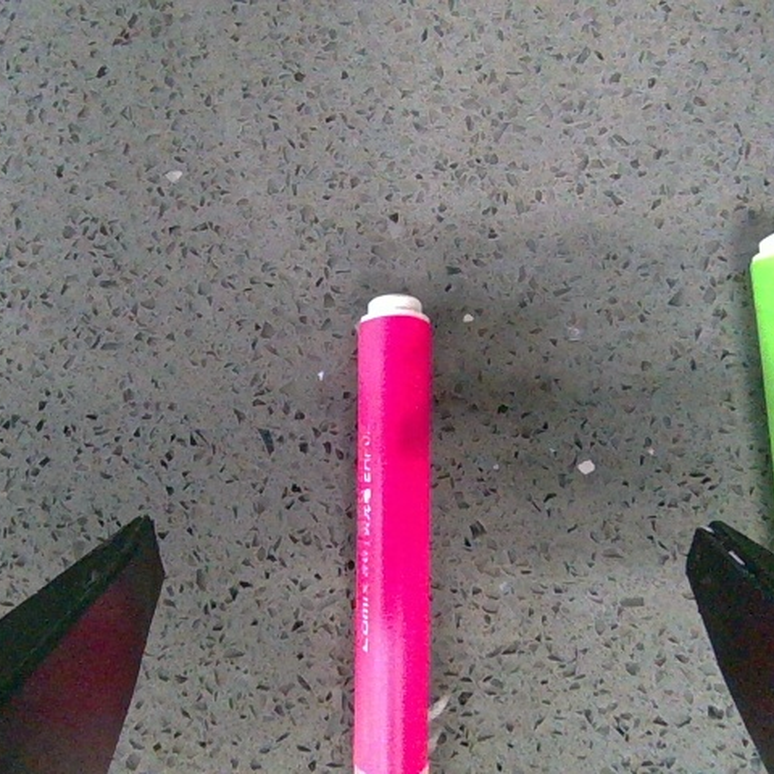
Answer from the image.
(1) From fingertips to the pink pen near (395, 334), what's the distance? (Unit: millimetres)
Solution: 46 millimetres
